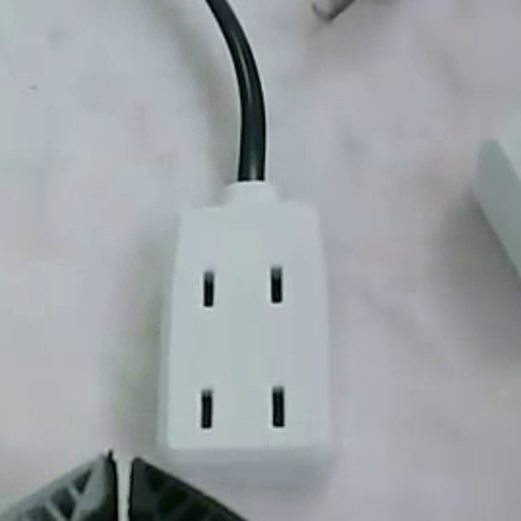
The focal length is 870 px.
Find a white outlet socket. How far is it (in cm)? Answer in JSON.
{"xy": [245, 330], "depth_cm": 14.8}
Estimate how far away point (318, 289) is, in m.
0.15
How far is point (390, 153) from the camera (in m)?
0.17
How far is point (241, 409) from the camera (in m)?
0.14
